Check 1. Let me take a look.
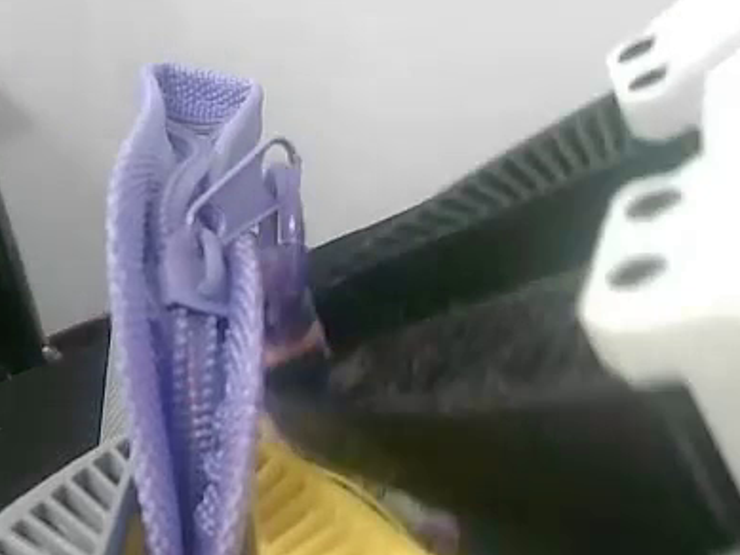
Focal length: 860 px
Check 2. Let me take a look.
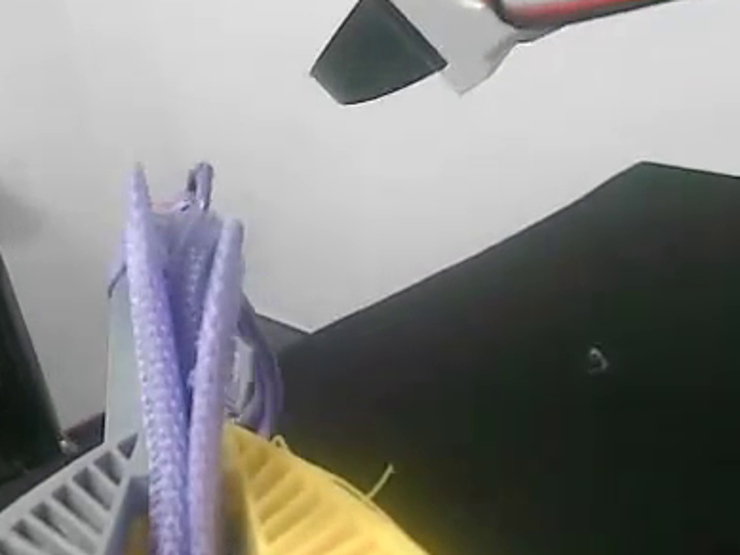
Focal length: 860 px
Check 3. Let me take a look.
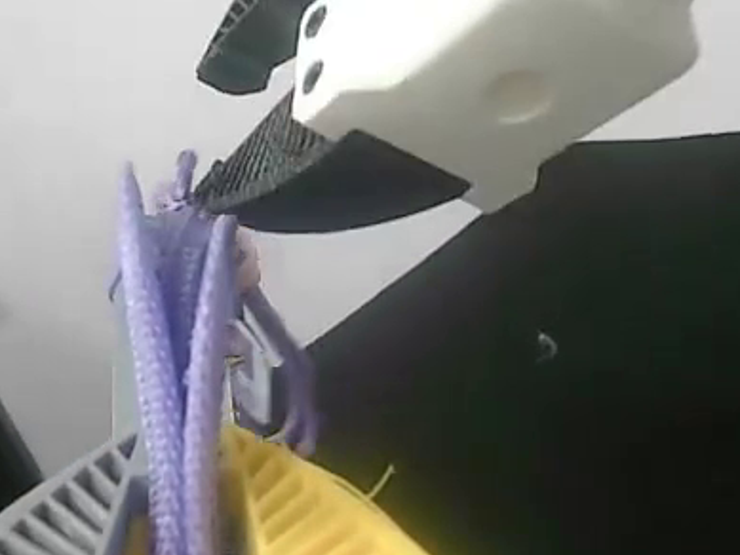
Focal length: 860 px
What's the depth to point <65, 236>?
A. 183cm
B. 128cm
B
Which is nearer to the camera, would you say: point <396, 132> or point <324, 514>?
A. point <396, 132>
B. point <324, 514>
B
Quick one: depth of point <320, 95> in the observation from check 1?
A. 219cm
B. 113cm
B
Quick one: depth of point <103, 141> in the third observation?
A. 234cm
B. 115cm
B
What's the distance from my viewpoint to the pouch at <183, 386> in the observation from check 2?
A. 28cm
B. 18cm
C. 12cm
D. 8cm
C
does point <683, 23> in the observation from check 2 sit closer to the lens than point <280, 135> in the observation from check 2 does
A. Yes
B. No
A
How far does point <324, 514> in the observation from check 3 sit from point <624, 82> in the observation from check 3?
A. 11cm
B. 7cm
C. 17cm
B
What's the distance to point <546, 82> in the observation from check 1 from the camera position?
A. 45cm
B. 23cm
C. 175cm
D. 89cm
D
